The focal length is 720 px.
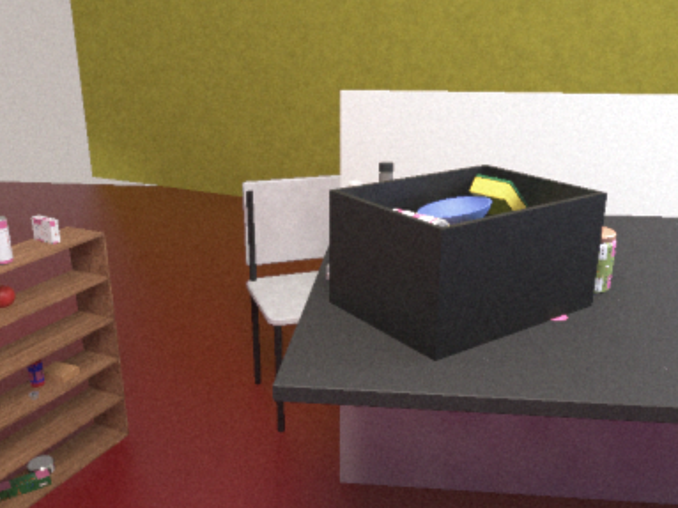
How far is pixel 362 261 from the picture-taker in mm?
1263

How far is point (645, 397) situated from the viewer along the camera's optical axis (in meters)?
1.037

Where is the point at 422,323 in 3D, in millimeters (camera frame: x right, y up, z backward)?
(135, -111, -1155)

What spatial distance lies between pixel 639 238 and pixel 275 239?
1.443 meters

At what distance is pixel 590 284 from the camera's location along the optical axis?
1.339 m

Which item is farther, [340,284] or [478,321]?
[340,284]

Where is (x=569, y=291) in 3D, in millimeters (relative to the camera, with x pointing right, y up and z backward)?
(420, -68, -1306)

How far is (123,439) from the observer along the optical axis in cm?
259.2

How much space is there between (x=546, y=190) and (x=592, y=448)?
1163 mm

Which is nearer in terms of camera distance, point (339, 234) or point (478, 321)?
point (478, 321)

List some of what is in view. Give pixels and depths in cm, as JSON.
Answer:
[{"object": "sponge", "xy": [498, 193], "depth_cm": 134.1}, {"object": "bowl", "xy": [457, 207], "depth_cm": 140.0}]

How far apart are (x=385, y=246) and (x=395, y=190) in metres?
0.217

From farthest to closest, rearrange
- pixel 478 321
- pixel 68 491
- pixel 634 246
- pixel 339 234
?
pixel 68 491
pixel 634 246
pixel 339 234
pixel 478 321

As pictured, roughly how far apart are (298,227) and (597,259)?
1638mm

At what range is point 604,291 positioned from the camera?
4.644 feet

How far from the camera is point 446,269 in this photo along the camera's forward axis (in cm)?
110.5

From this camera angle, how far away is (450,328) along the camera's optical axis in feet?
3.759

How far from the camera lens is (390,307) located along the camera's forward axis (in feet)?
3.998
